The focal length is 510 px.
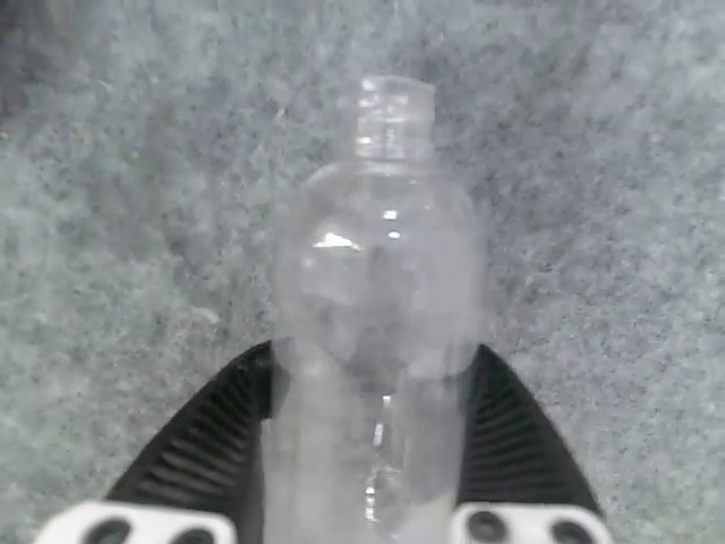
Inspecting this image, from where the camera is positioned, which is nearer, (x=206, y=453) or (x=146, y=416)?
(x=206, y=453)

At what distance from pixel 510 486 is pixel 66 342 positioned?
110mm

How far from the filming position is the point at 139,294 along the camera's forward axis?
13.1 centimetres

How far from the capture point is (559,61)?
136 mm

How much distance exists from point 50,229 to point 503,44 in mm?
122

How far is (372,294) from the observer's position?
0.130 m

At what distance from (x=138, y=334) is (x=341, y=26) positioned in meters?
0.093

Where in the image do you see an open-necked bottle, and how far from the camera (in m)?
[380,261], 0.130 m

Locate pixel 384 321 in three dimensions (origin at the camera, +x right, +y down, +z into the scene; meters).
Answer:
(0.007, 0.014, 0.131)

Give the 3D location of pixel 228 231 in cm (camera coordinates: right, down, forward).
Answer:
(-3.3, -0.9, 13.2)

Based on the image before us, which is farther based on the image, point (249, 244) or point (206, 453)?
point (249, 244)

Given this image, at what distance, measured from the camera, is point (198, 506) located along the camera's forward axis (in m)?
0.080

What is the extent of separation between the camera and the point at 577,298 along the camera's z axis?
0.498 feet

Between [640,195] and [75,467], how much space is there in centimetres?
17.3

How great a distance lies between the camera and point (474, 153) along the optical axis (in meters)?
0.138

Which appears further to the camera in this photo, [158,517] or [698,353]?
[698,353]

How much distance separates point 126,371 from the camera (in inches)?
5.31

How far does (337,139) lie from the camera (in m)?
0.129
